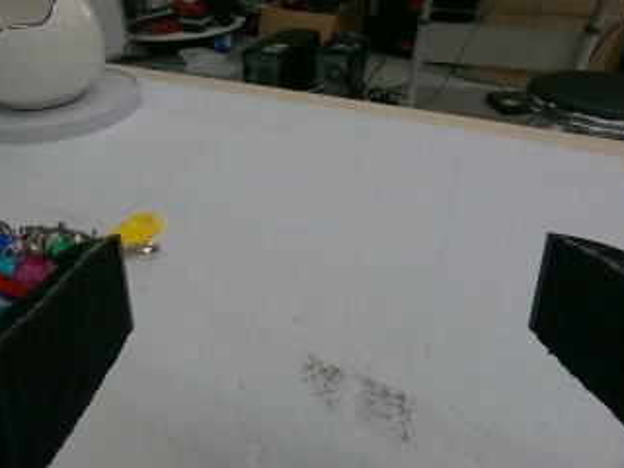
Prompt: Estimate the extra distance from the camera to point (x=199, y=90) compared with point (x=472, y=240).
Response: In this image, point (x=199, y=90) is behind point (x=472, y=240) by roughly 7.4 in.

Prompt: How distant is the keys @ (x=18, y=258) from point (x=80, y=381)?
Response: Measured in 3D, the distance from point (x=80, y=381) to the keys @ (x=18, y=258) is 7.3 in.

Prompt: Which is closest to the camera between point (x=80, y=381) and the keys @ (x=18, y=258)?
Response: Looking at point (x=80, y=381) and the keys @ (x=18, y=258), what sits nearer the lens is point (x=80, y=381).

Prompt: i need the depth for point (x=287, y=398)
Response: Looking through the camera, point (x=287, y=398) is about 7.1 in away.

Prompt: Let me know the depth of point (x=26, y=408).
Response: From the lens, point (x=26, y=408) is about 2.1 in away.

